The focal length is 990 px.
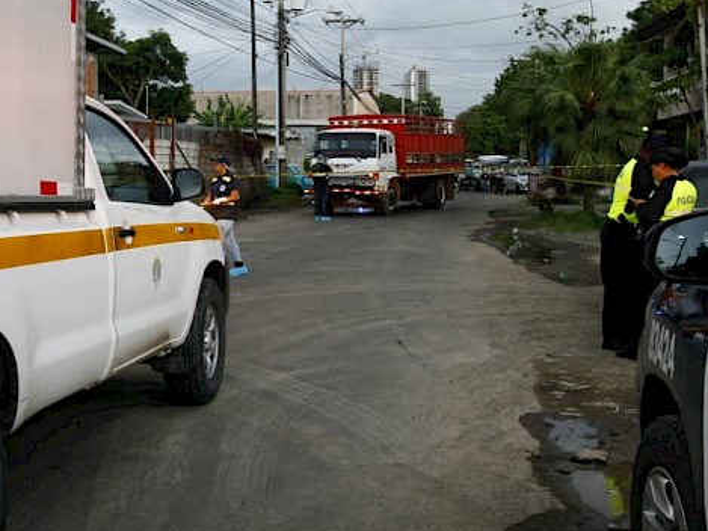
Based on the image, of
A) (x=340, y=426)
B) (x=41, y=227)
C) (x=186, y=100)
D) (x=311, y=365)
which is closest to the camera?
(x=41, y=227)

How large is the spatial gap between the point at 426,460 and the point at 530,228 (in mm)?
18324

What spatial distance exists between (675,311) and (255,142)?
29774 millimetres

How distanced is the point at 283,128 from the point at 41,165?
3136 centimetres

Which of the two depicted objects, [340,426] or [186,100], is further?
[186,100]

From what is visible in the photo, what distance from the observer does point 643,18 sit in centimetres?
4089

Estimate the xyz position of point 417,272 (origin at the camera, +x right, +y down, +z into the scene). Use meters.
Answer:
(0.88, 0.09, 13.78)

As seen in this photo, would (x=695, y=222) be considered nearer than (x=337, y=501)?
Yes

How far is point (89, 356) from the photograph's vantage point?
4.40 metres

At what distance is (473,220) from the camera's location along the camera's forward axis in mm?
26668

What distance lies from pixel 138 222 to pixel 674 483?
3085 mm

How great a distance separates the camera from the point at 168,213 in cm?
561

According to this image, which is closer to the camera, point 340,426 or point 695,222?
point 695,222

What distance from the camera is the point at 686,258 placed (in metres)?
2.83

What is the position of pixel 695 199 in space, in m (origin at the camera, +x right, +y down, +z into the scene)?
(2.48, -0.48, 7.20)

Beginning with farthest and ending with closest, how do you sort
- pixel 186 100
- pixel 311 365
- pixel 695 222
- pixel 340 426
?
pixel 186 100 → pixel 311 365 → pixel 340 426 → pixel 695 222

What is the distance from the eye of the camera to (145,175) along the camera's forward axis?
18.4 ft

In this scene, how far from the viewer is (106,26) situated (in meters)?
46.7

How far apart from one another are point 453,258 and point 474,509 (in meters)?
11.3

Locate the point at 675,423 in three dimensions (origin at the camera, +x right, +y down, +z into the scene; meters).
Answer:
(0.97, 0.47, 3.04)

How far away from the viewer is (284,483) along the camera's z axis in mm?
4987

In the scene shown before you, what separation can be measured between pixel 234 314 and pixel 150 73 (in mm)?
44835

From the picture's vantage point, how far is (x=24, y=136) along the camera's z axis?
4017 mm
